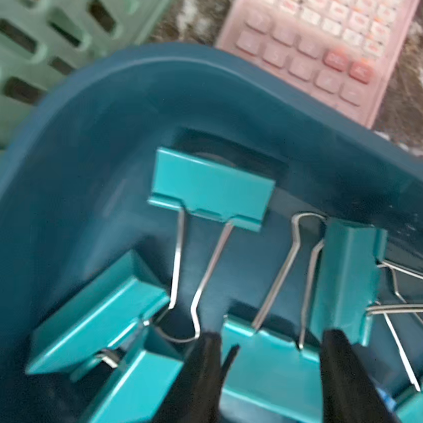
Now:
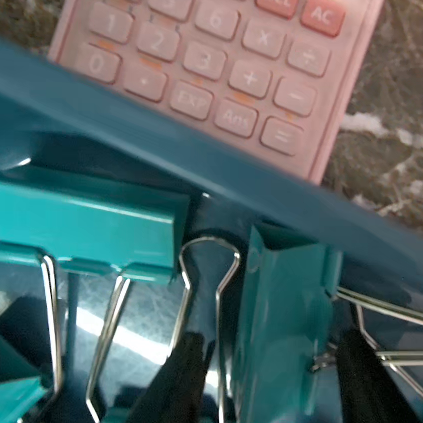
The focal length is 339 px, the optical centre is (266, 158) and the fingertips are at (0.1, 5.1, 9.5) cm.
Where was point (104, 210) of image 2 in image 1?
[233, 175]
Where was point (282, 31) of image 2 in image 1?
[338, 78]
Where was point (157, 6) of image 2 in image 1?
[268, 59]
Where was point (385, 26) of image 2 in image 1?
[393, 80]
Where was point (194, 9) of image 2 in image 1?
[288, 62]
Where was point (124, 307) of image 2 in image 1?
[225, 246]
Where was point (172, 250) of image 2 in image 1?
[264, 209]
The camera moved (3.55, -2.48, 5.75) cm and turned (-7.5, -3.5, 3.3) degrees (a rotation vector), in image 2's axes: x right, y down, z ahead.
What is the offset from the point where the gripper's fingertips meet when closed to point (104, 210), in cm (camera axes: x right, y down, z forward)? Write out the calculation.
Same point in image 1: (233, 175)
Lens distortion: small
Corrected for the turn = (233, 175) rotated by (7.5, 3.5, -3.3) degrees = (254, 132)
Disparity in x = 254 − 104 = 150 px
Pixels from centre = 254 − 266 = -12 px
Depth = (focal length × move right − pixels from centre × move ahead) ÷ disparity = (339 × 3.55 − (-12) × 5.75) ÷ 150 = (1203.45 − (-69)) ÷ 150 = 1272.45 ÷ 150 = 8.5 cm
Right of the camera = (x − centre x) × depth ÷ focal length = (104 − 266) × 8.5 ÷ 339 = -4.1 cm
Down from the camera = (y − centre y) × depth ÷ focal length = (210 − 158) × 8.5 ÷ 339 = 1.3 cm
From the fingertips = (right, down, depth) − fingertips = (-4.1, 1.3, 8.5) − (0.1, 5.1, 9.5) = (-4.2, -3.8, -1.0) cm
Between the fingers? no
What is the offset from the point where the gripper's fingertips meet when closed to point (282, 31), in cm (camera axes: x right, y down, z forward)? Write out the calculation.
Same point in image 1: (338, 78)
Lens distortion: small
Corrected for the turn = (338, 78) rotated by (7.5, 3.5, -3.3) degrees = (357, 23)
Disparity in x = 357 − 282 = 75 px
Pixels from centre = 357 − 266 = 91 px
Depth = (focal length × move right − pixels from centre × move ahead) ÷ disparity = (339 × 3.55 − 91 × 5.75) ÷ 75 = (1203.45 − 523.25) ÷ 75 = 680.2 ÷ 75 = 9.1 cm
Right of the camera ≈ 0.4 cm
Down from the camera ≈ -3.2 cm
From the fingertips = (right, down, depth) − fingertips = (0.4, -3.2, 9.1) − (0.1, 5.1, 9.5) = (0.3, -8.3, -0.4) cm
Between the fingers? no
